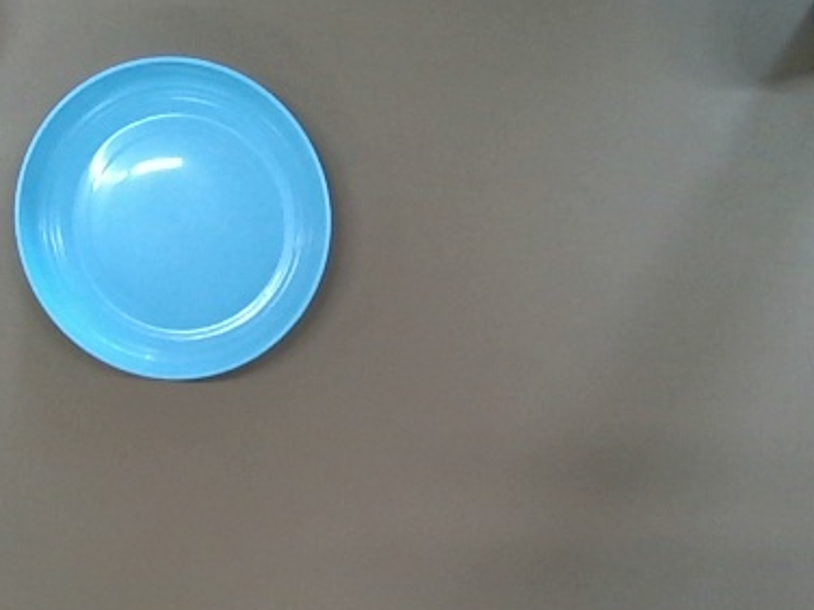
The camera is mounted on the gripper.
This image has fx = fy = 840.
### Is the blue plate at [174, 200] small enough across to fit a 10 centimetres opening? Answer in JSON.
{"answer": false}

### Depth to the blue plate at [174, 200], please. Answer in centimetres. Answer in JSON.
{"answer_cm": 54.0}

